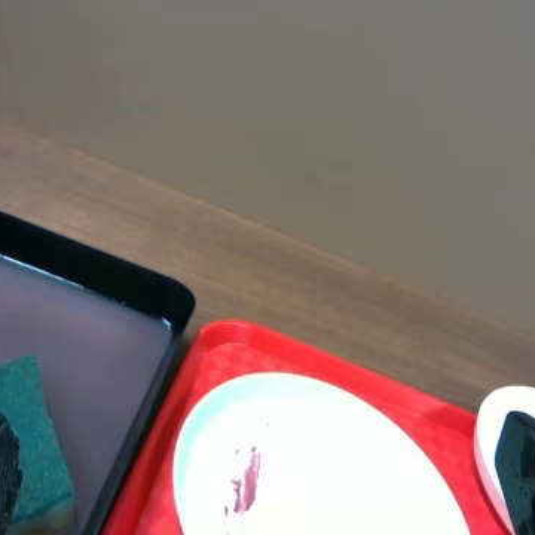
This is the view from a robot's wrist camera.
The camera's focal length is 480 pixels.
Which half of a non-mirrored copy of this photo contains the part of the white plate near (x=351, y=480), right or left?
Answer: Right.
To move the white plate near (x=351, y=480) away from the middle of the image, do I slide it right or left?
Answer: Right.
